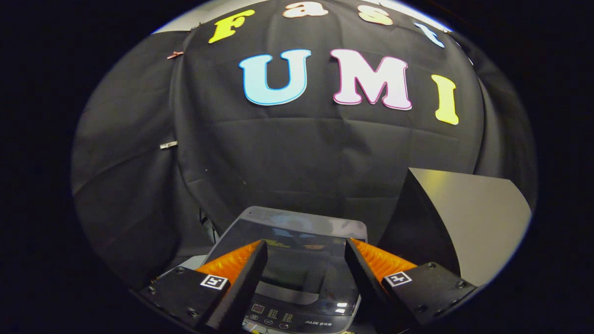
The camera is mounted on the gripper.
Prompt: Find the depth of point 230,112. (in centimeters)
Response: 67.4 cm

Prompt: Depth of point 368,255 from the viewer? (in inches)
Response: 4.0 in

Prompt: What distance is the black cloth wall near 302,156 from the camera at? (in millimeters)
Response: 705 mm

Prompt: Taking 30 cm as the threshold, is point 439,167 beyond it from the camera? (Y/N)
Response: Y

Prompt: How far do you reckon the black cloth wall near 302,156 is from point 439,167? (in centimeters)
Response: 70.8 cm

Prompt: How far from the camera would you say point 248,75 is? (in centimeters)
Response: 59.7 cm

